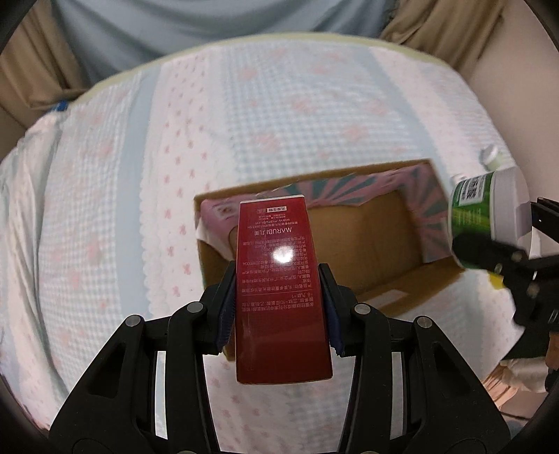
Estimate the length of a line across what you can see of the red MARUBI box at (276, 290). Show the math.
Actual span ≈ 3.5 cm
Endpoints: (236, 295), (320, 286)
Span in the image = √((320 - 236)² + (295 - 286)²) = 84 px
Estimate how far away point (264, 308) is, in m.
0.079
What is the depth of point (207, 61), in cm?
39.3
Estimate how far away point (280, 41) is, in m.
0.420
